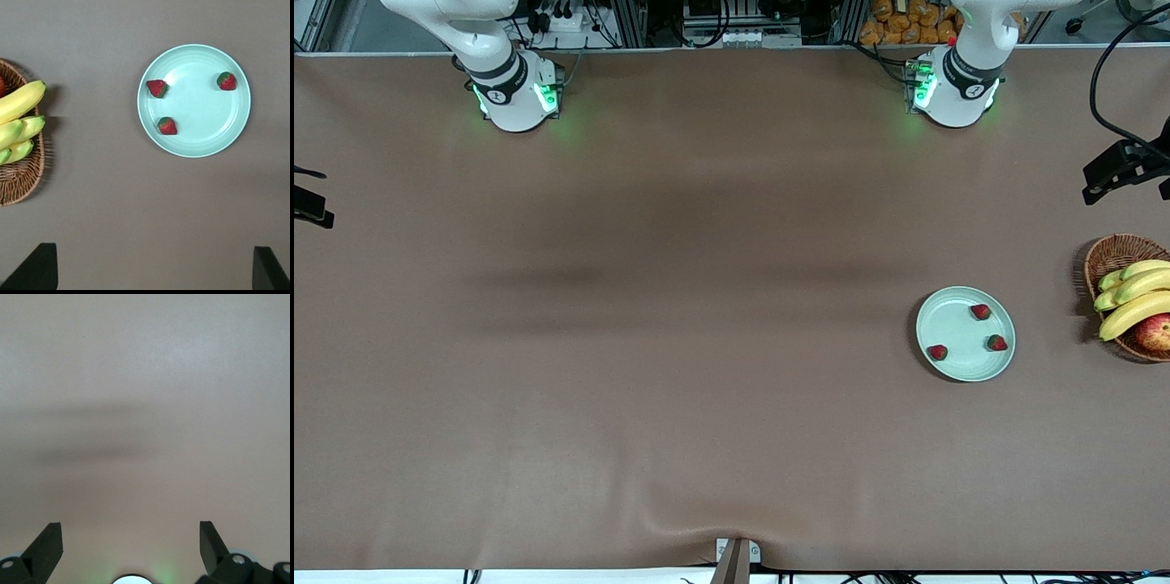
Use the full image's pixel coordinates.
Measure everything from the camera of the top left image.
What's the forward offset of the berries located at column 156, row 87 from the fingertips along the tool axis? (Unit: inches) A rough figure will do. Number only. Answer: 17
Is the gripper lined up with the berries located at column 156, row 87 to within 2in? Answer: no
